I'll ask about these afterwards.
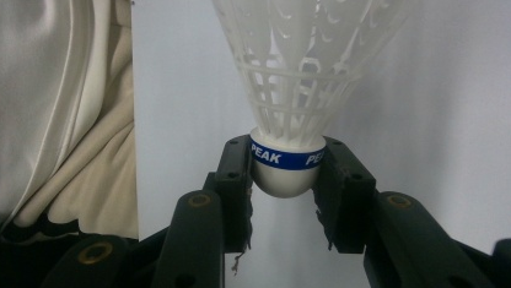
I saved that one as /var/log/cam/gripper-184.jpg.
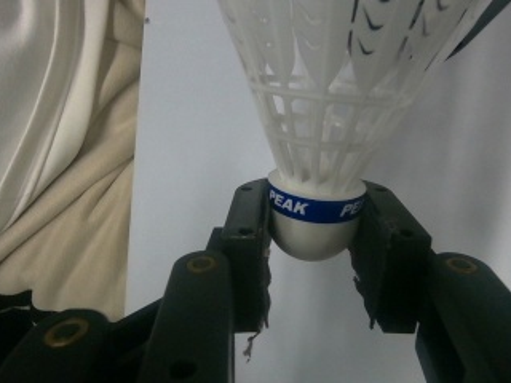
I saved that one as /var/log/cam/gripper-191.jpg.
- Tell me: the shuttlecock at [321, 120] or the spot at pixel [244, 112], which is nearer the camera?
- the shuttlecock at [321, 120]
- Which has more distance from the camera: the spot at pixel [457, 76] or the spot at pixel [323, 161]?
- the spot at pixel [457, 76]
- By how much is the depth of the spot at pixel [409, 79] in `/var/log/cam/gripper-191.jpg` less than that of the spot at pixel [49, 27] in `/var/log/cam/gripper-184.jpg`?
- 12.6 centimeters
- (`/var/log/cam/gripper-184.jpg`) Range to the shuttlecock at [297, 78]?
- 5.7 centimeters
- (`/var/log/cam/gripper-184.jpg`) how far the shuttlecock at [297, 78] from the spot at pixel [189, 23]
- 13.3 centimeters
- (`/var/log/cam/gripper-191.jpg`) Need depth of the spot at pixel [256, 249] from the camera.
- 6.8 centimeters
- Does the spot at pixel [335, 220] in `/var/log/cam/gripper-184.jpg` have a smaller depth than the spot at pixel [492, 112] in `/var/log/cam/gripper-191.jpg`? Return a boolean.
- true
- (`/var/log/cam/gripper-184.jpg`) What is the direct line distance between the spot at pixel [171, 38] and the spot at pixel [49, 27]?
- 9.3 centimeters
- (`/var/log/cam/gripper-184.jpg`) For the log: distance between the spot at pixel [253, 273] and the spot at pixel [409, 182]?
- 12.0 centimeters
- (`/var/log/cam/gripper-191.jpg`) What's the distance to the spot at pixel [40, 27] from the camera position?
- 18.7 centimeters
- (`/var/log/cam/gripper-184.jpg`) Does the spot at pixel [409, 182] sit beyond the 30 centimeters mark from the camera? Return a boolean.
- false
